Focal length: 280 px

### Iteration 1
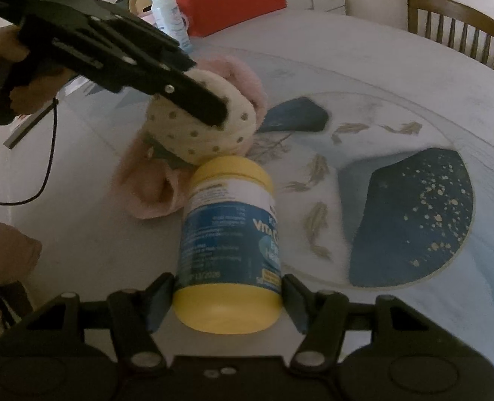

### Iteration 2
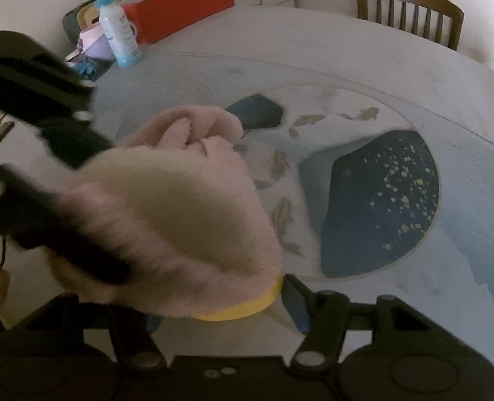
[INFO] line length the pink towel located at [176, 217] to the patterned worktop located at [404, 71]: 41.8 cm
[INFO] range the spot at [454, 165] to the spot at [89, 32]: 66.7 cm
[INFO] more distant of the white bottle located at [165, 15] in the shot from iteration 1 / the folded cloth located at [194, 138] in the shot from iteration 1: the white bottle
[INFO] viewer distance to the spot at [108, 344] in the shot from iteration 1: 17.4 cm
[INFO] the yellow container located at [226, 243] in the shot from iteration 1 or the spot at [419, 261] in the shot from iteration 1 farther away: the spot at [419, 261] in the shot from iteration 1
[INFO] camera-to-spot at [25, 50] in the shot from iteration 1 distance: 11.9 cm
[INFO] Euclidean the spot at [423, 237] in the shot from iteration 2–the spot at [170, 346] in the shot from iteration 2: 20.6 cm
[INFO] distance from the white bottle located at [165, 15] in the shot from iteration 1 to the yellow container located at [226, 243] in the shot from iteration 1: 50.8 cm
